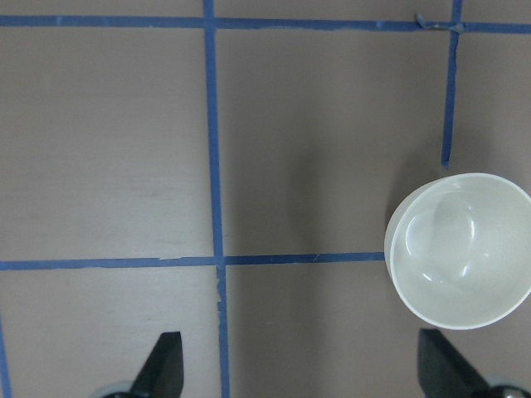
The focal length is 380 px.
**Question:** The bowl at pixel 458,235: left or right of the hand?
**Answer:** right

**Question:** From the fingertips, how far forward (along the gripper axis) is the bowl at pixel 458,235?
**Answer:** 26.1 centimeters

